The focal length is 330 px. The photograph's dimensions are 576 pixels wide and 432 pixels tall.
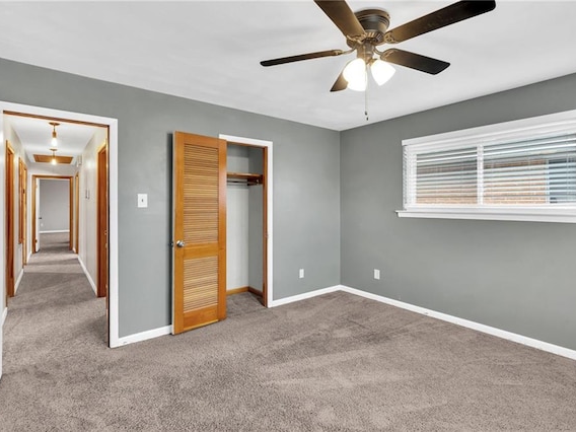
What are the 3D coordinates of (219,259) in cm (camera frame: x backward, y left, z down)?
(-359, 76, 48)

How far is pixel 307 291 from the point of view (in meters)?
4.60

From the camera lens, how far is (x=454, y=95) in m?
3.39

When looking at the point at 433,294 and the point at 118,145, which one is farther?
the point at 433,294

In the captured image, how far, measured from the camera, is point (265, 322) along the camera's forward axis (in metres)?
3.61

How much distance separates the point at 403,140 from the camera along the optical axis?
4.13m

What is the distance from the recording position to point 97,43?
225cm

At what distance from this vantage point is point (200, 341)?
10.2 ft

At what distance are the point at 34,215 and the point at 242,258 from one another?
25.2 feet

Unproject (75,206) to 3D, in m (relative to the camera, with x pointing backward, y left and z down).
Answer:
(-8.12, 5.37, -0.24)

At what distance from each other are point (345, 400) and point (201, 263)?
1934 millimetres

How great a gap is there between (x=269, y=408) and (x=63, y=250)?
875 centimetres

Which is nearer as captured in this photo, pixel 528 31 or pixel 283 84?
pixel 528 31

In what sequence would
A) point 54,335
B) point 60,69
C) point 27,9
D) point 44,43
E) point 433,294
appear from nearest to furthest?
point 27,9, point 44,43, point 60,69, point 54,335, point 433,294

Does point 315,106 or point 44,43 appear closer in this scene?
point 44,43

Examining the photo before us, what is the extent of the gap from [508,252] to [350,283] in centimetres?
212

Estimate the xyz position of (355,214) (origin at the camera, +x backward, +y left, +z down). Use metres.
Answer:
(-4.75, -0.97, -0.02)

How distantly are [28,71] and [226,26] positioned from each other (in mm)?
1743

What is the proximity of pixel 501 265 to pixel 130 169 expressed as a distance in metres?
3.74

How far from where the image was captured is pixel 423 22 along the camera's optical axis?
160 centimetres

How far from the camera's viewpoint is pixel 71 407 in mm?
2099

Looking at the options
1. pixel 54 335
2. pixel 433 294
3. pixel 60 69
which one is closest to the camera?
pixel 60 69

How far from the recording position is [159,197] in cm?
324
